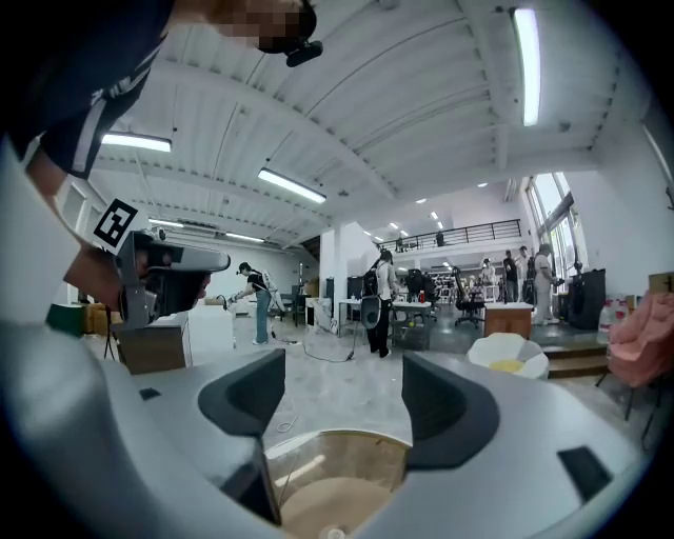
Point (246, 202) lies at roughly 3.18 m from the camera.
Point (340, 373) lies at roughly 1.79 m from the camera.
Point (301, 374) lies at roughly 1.73 m from the camera.
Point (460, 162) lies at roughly 1.86 m from the camera.
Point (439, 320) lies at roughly 3.15 m from the camera.
